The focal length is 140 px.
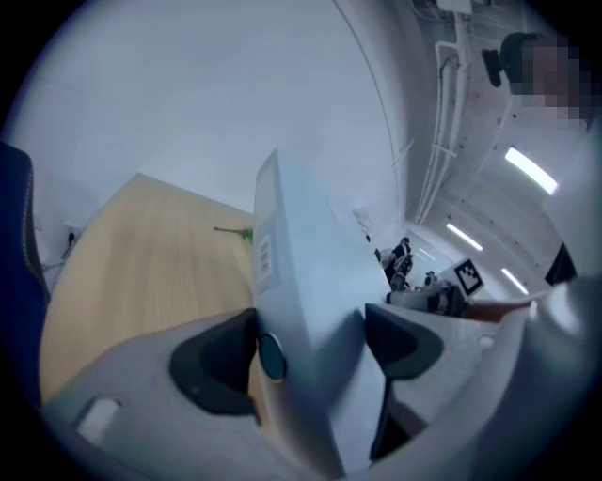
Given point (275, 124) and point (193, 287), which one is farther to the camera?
point (275, 124)

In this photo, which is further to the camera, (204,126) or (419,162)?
(419,162)

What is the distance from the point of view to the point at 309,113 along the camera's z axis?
64.6 centimetres

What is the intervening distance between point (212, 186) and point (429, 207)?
416.8 cm

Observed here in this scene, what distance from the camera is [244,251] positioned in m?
0.443

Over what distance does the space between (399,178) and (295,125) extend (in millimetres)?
2156

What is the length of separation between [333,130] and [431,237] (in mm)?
4964

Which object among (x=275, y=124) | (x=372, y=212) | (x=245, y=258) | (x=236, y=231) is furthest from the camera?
(x=372, y=212)

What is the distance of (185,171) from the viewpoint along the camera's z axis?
0.471m

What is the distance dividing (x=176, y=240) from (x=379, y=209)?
246.7 cm

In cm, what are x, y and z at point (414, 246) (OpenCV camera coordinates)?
(363.1, 23.8, 408.3)

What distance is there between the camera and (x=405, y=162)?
1.863m

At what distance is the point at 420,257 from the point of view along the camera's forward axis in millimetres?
3854

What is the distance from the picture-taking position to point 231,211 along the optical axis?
643mm

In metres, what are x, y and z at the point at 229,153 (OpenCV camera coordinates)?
(-0.348, -0.397, 0.552)

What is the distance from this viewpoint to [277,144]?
0.663 meters

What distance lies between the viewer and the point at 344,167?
1088 mm
